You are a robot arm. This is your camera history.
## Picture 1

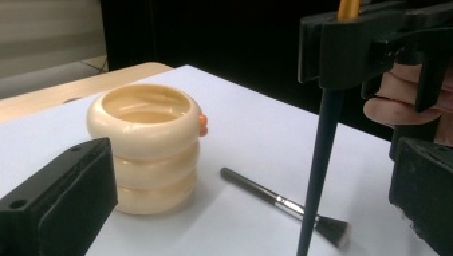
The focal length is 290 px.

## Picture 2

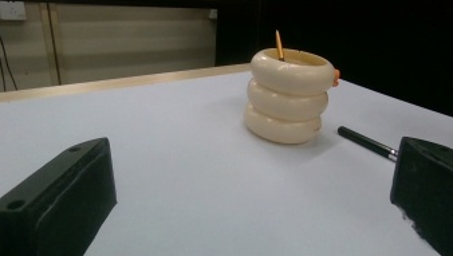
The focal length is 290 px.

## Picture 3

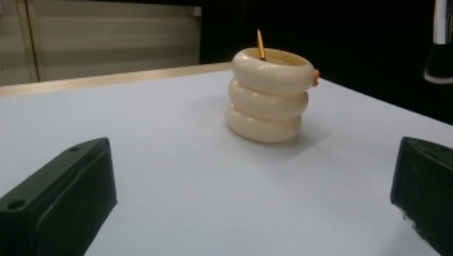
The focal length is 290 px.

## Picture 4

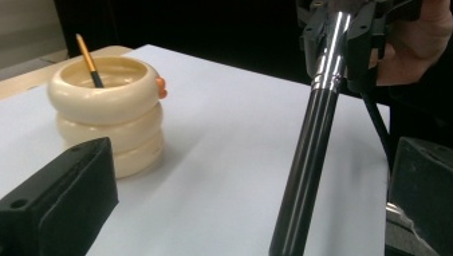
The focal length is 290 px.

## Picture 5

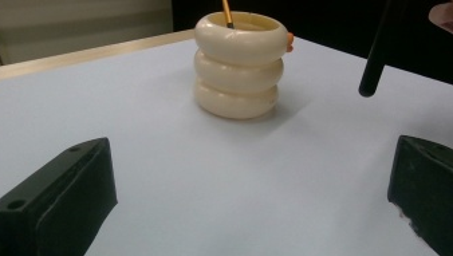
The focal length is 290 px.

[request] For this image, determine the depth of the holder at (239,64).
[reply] About 29.4 centimetres.
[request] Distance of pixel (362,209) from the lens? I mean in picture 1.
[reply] About 32.9 centimetres.
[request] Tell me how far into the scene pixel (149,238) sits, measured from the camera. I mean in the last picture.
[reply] About 19.8 centimetres.
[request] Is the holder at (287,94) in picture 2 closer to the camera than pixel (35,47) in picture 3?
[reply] Yes.
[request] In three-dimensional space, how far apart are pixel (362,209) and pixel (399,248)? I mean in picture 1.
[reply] About 5.2 centimetres.
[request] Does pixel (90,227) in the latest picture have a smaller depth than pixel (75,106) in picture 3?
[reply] Yes.
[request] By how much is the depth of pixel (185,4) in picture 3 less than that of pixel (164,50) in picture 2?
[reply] 39.7 centimetres.
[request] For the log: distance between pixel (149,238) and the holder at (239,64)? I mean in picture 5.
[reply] About 18.1 centimetres.
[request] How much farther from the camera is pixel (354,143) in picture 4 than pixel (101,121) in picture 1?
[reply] 15.5 centimetres.
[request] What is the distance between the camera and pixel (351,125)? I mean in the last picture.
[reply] About 34.5 centimetres.
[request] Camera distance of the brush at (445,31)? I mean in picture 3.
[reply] About 20.3 centimetres.
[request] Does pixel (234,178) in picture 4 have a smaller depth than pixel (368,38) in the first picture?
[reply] No.
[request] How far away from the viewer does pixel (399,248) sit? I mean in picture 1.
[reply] About 28.9 centimetres.
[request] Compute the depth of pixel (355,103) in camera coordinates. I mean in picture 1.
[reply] About 88.5 centimetres.
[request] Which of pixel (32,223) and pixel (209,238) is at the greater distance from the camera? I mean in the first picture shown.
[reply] Pixel (209,238).
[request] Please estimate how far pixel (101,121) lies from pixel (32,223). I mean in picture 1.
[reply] About 19.3 centimetres.
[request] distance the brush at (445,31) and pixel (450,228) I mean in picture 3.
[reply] About 19.2 centimetres.
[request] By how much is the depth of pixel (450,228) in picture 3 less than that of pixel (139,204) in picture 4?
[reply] 20.4 centimetres.
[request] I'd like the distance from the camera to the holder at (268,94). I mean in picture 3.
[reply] About 33.4 centimetres.
